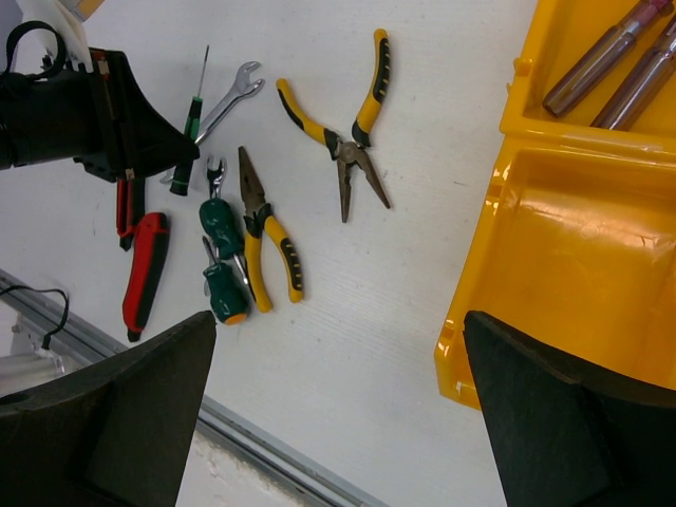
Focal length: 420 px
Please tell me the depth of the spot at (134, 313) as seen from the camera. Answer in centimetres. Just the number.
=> 46.7
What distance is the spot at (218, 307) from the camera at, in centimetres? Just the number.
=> 39.4
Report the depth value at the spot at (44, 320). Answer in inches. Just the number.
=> 22.5
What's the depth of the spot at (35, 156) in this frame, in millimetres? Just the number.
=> 293
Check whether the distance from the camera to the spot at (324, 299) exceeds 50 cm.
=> nope
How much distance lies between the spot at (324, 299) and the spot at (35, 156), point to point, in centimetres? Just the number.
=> 24.4
